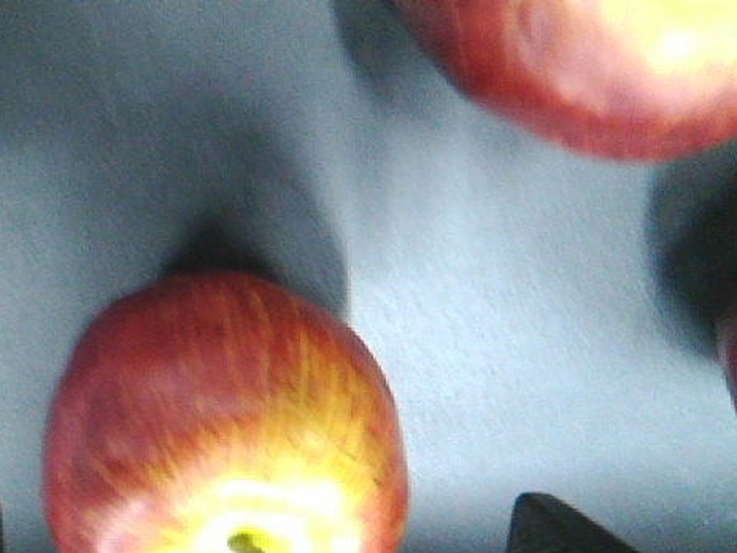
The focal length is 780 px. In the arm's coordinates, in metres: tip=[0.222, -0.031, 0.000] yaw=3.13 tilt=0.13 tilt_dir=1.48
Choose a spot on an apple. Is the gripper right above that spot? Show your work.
Apple: at (210, 444)
Going straight down, the gripper lands at: (255, 484)
Offset right in the image: about -0.008 m
Offset up in the image: about 0.005 m
Image right, in the arm's axes = (cos(yaw), sin(yaw)) = (cos(3.13), sin(3.13)) = (-1.000, 0.012)
Image up, in the arm's axes = (-sin(yaw), cos(yaw)) = (-0.012, -1.000)
Move = offset right * image right + offset up * image up = -0.008 * (-1.000, 0.012) + 0.005 * (-0.012, -1.000) = (0.008, -0.005) m
Goal = tip + move = (0.222, -0.031) + (0.008, -0.005) = (0.230, -0.036) m
Distance to move = sqrt(0.008^2 + (-0.005)^2) = 0.009 m
Lined up (within 0.02 m)? 0.009 < 0.02, so yes
